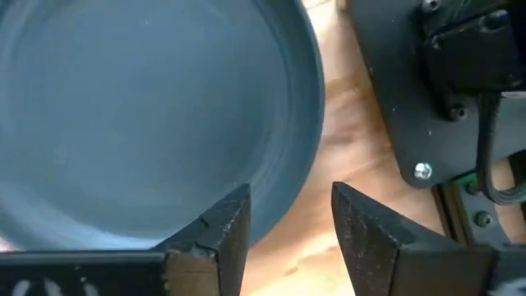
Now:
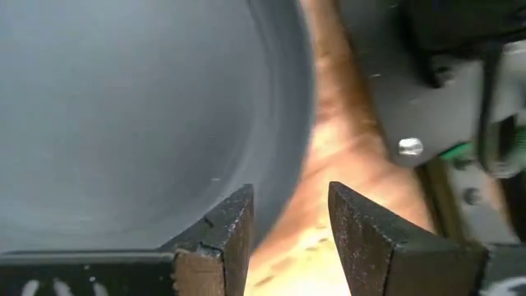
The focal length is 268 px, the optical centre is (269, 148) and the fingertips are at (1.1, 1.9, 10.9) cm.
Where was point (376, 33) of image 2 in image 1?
[399, 71]
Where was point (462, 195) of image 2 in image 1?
[472, 217]
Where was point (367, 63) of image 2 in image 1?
[386, 95]
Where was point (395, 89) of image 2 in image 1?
[411, 118]
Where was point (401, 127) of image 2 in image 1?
[416, 152]
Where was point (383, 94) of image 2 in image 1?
[398, 121]
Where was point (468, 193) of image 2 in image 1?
[478, 216]
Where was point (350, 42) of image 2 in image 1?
[371, 76]
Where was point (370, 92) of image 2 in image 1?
[386, 119]
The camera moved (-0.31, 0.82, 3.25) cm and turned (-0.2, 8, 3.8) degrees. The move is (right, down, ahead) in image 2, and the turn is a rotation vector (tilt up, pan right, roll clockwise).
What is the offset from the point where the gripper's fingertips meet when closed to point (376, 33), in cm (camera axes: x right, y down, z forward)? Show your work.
Match in image 1: (399, 71)
Lens distortion: small
Corrected for the turn = (399, 71) rotated by (0.2, -8, -3.8) degrees = (351, 67)
Shift in y = 67 - 33 = 34 px
Pixels from centre = 67 - 148 = -81 px
Depth = (focal length * move down - pixels from centre * move ahead) / shift = (268 * 0.82 - (-81) * 3.25) / 34 = (219.76 - (-263.25)) / 34 = 483.01 / 34 = 14.2 cm
Right of the camera = (x - centre x) * depth / focal length = (376 - 269) * 14.2 / 268 = 5.7 cm
Down from the camera = (y - centre y) * depth / focal length = (33 - 148) * 14.2 / 268 = -6.1 cm
From the fingertips = (right, down, depth) - fingertips = (5.7, -6.1, 14.2) - (1.1, 1.9, 10.9) = (4.6, -8.0, 3.3) cm
Would closing now pinch that exact spot? no
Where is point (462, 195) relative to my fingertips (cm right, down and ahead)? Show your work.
Match in image 1: (472, 217)
Lens distortion: small
Corrected for the turn = (472, 217) rotated by (0.2, -8, -3.8) degrees = (422, 199)
Shift in x = 422 - 462 = -40 px
Pixels from centre = 422 - 269 = 153 px
Depth = (focal length * move right - pixels from centre * move ahead) / shift = (268 * (-0.31) - 153 * 3.25) / (-40) = (-83.08 - 497.25) / (-40) = -580.33 / (-40) = 14.5 cm
Right of the camera = (x - centre x) * depth / focal length = (462 - 269) * 14.5 / 268 = 10.4 cm
Down from the camera = (y - centre y) * depth / focal length = (195 - 148) * 14.5 / 268 = 2.5 cm
From the fingertips = (right, down, depth) - fingertips = (10.4, 2.5, 14.5) - (1.1, 1.9, 10.9) = (9.3, 0.6, 3.6) cm
Would closing now pinch that exact spot? no
